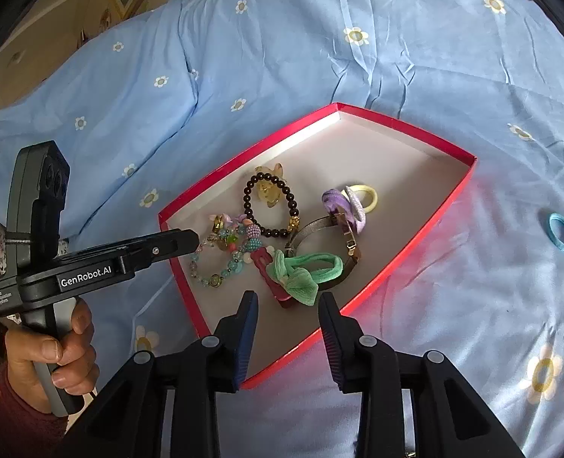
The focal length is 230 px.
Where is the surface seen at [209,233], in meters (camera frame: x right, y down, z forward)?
(-0.075, 0.005, 0.231)

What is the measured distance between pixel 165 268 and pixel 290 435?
0.20 metres

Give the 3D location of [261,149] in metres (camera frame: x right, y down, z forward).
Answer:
(-0.025, -0.100, 0.279)

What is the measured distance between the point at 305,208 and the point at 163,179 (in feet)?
1.15

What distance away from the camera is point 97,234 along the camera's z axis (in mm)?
410

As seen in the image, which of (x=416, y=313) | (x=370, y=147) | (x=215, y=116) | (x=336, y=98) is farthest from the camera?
(x=215, y=116)

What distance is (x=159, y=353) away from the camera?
0.540ft

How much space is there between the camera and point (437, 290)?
13.1 cm

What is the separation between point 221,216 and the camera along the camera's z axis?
0.23 meters

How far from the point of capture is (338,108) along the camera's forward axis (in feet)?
0.99

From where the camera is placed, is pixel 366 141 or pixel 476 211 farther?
pixel 366 141

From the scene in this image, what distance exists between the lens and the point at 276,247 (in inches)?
7.91

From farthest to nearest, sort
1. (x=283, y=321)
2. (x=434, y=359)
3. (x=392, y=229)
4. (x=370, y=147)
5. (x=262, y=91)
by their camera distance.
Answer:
1. (x=262, y=91)
2. (x=370, y=147)
3. (x=392, y=229)
4. (x=283, y=321)
5. (x=434, y=359)

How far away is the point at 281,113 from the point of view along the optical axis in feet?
1.38

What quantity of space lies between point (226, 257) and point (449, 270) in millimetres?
188

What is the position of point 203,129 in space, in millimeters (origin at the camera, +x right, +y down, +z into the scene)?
(-198, -253, 525)

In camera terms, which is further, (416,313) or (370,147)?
(370,147)

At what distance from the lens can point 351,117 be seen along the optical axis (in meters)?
0.29

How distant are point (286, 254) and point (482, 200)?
195 millimetres

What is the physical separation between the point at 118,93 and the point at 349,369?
0.88 metres

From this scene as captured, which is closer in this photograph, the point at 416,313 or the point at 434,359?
the point at 434,359

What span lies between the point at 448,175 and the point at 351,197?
0.13 m

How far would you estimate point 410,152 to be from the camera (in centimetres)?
22.7
